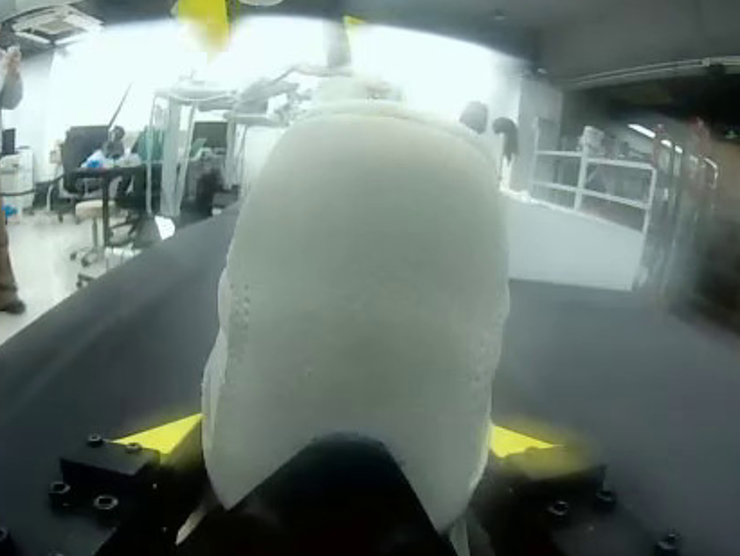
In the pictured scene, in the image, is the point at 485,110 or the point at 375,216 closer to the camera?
the point at 375,216

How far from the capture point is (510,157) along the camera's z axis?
454.0 centimetres

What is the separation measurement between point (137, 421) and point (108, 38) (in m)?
5.423

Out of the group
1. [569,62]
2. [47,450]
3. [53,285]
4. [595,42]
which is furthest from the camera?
[569,62]

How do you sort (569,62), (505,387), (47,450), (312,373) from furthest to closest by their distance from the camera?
(569,62) > (505,387) > (47,450) > (312,373)

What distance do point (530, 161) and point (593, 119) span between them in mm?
1143

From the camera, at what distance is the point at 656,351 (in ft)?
0.963

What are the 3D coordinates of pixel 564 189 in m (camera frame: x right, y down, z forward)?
(2.398, -1.077, 4.151)

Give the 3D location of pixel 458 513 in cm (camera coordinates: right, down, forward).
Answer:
(2.2, 5.6, 7.7)

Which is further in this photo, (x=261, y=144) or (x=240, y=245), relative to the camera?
(x=261, y=144)

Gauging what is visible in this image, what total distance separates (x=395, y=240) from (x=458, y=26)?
5.127m

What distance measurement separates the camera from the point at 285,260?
69 millimetres

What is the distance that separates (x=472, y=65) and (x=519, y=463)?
200.27 inches

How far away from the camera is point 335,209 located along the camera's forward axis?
6.8 centimetres

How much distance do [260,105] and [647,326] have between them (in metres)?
1.866

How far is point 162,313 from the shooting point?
23.1 cm

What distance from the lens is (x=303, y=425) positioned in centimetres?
6.8

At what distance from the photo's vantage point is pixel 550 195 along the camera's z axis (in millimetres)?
4564

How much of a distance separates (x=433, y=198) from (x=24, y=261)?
10.899ft

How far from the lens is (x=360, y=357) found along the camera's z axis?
68mm

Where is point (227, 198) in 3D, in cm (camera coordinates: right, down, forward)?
(-130.4, -73.9, 329.1)

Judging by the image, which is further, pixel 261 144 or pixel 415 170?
pixel 261 144

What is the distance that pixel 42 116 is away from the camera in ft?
10.996
